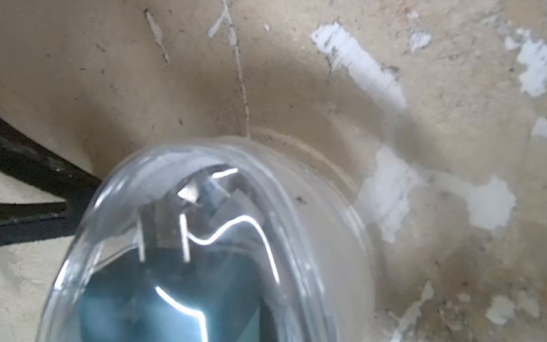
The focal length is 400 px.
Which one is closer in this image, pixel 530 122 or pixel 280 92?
pixel 530 122

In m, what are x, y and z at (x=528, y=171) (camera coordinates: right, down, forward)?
(0.066, 0.000, 0.095)

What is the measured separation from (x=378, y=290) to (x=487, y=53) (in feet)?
0.226

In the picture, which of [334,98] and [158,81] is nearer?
[334,98]

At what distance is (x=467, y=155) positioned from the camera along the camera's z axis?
0.101 metres

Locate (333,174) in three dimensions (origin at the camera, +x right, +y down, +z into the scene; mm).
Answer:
(19, 1, 118)

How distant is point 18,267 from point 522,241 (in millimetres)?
193

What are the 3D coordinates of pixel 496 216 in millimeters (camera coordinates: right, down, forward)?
(60, 11, 100)

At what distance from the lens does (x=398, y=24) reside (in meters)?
0.105

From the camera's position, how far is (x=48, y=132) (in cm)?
16.7

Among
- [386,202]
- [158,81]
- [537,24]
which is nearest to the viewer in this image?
[537,24]

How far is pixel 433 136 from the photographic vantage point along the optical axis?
4.11 inches

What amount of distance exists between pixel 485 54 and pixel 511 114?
0.016 m

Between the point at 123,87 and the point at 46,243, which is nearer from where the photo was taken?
the point at 123,87

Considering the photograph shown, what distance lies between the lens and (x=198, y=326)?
95mm

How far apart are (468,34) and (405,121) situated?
2.6 centimetres

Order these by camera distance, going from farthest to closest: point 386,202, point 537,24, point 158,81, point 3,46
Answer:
1. point 3,46
2. point 158,81
3. point 386,202
4. point 537,24

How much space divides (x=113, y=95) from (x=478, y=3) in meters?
0.123

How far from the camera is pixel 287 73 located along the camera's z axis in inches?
4.75

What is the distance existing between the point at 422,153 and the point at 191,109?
76 mm

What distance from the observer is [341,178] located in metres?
0.117

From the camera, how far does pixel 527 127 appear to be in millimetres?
94

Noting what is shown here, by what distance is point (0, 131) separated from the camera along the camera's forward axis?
0.135 metres
